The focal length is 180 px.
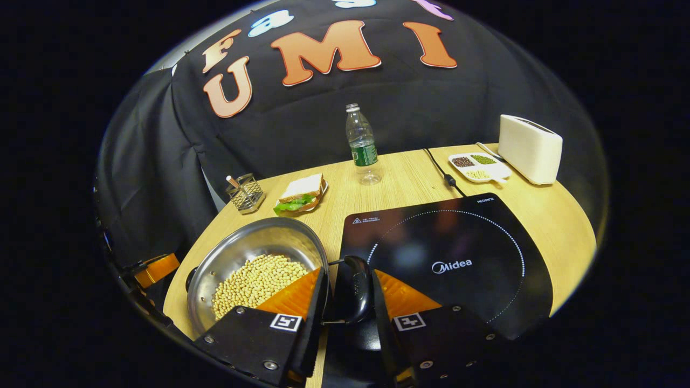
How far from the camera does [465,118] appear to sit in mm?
463

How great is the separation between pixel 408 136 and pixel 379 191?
32.1cm

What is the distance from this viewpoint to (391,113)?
1.677 ft

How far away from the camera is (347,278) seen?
0.167 m

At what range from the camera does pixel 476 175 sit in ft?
1.025

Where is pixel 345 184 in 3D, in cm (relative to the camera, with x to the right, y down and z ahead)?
(-0.1, -4.2, 46.3)

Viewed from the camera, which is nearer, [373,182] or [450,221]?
[450,221]

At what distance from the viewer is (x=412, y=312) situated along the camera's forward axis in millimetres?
72

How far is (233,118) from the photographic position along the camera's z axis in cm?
52.9

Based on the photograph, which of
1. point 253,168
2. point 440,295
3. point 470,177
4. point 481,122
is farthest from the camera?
point 253,168

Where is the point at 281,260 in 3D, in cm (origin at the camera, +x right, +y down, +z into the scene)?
(-9.2, 10.0, 22.0)

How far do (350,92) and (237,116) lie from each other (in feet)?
1.515

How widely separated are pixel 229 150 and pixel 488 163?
3.157 ft

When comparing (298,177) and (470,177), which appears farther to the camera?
(298,177)

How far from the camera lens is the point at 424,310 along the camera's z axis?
7.1 centimetres

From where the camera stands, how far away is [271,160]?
663 mm

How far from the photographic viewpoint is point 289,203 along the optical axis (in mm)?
382

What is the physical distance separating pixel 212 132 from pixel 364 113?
0.662 meters

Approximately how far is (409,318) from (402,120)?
2.023 feet

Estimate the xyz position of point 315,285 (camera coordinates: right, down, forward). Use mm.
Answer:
(-23, 75, 113)

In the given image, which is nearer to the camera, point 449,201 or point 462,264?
point 462,264

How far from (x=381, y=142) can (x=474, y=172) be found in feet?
1.158

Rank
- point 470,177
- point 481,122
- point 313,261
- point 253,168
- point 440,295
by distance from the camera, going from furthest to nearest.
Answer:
point 253,168 → point 481,122 → point 470,177 → point 313,261 → point 440,295
